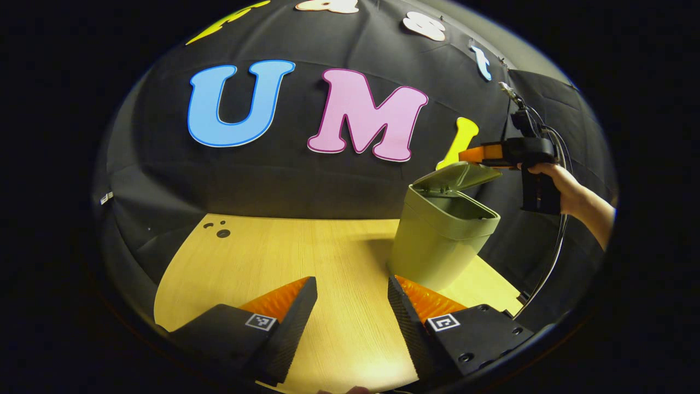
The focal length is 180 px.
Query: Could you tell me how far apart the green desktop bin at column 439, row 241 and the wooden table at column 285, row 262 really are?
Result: Looks like 41.5 cm.
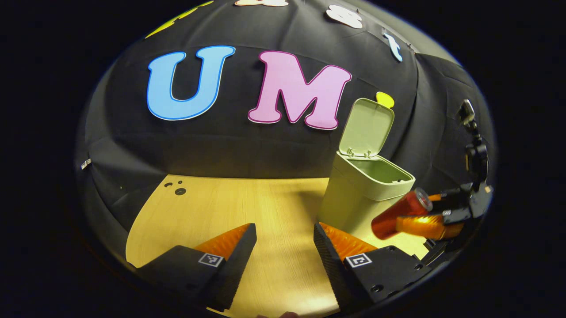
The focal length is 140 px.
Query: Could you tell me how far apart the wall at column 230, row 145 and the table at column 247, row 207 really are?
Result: Looks like 27.2 cm.
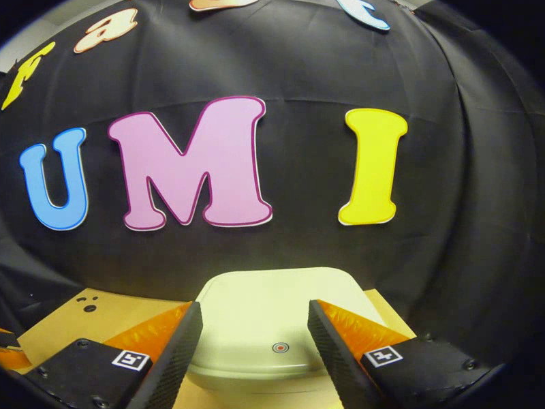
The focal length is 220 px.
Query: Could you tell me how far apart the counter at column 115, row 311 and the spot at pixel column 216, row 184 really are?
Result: Looks like 57.9 cm.
